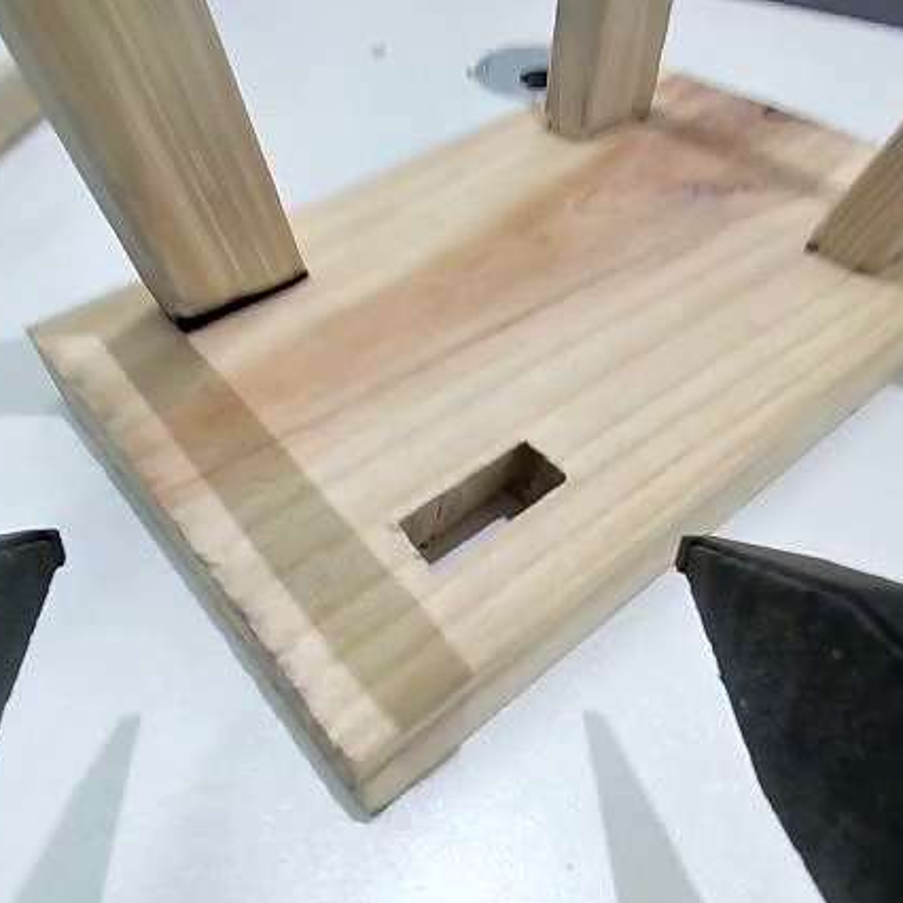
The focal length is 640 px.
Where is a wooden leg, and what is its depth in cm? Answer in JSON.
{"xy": [115, 43], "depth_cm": 12.8}
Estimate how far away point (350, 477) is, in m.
0.143
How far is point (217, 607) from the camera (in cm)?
15.1
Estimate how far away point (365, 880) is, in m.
0.121
